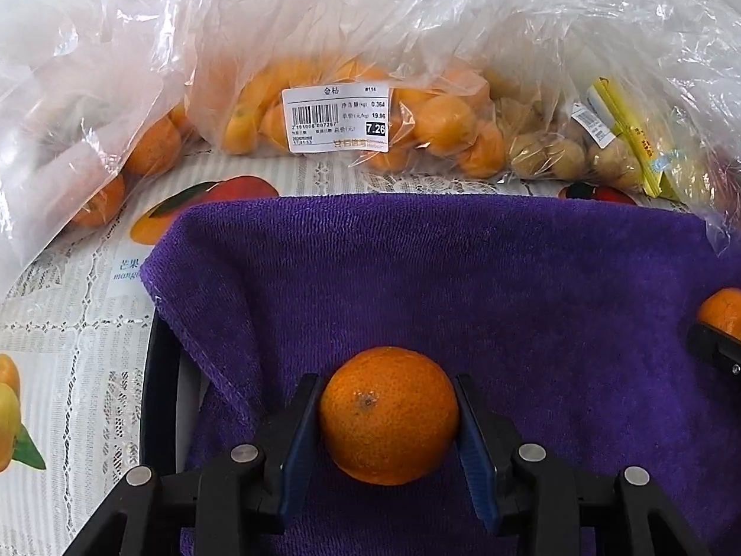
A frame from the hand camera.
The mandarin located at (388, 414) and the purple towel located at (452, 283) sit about eight centimetres from each other.
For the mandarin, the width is four centimetres.
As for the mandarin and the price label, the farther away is the price label.
